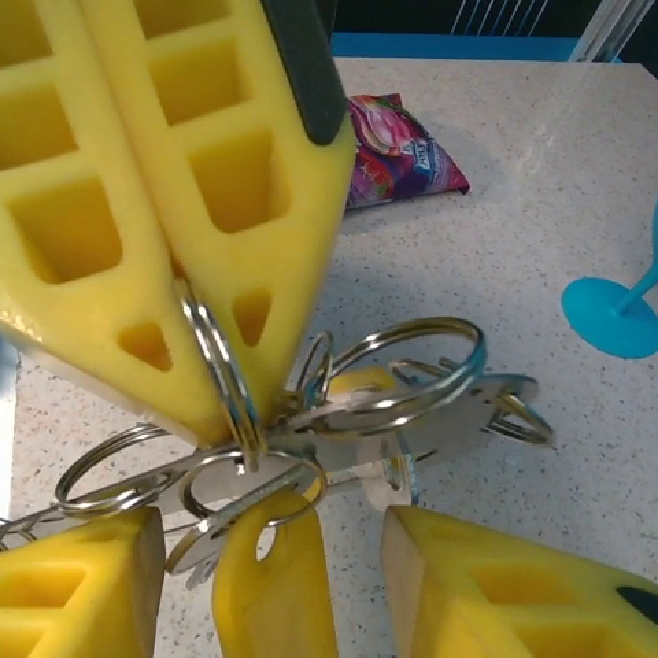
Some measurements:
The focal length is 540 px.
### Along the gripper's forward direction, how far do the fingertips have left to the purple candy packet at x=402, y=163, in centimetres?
Approx. 38.0 cm.

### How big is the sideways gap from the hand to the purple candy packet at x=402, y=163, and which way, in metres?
Right by 0.107 m.

